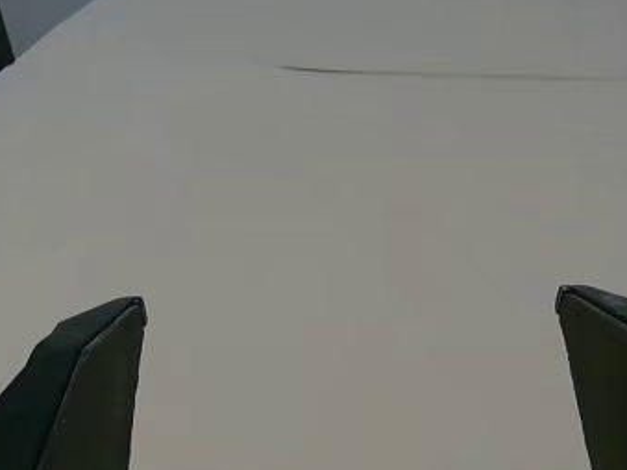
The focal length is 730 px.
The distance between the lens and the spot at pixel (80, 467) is 9.0 centimetres.
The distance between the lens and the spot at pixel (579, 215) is 31.1 centimetres.
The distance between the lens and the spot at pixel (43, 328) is 26.3 centimetres.
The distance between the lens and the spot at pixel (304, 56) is 48.2 centimetres.
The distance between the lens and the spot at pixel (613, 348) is 10.4 centimetres.
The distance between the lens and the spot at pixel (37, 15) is 155.2 centimetres.
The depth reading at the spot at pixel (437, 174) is 34.6 centimetres.
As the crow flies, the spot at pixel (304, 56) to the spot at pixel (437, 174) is 17.4 centimetres.
